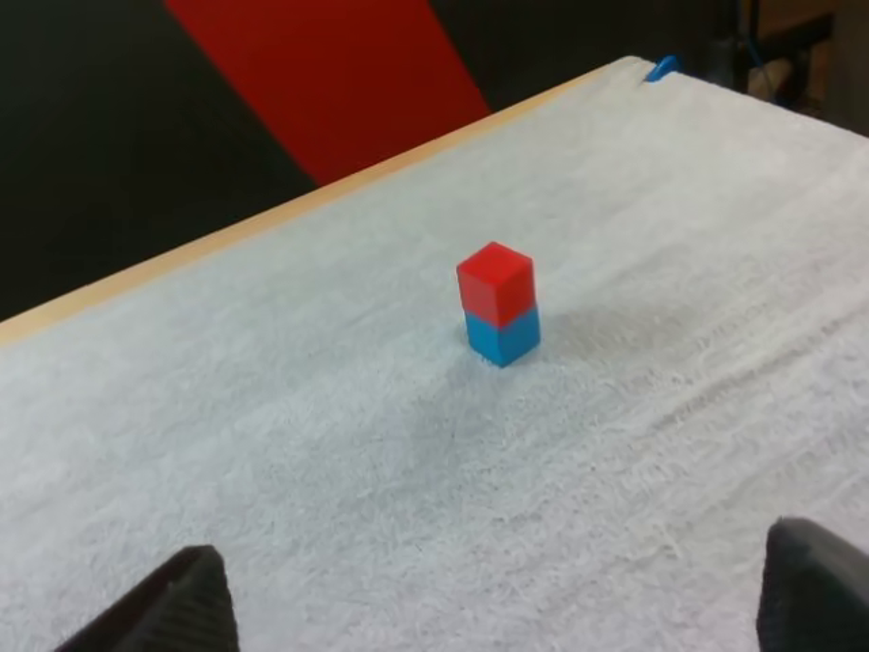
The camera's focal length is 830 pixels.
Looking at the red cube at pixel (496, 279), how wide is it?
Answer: 6.2 cm.
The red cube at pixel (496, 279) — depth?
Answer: 56.5 cm.
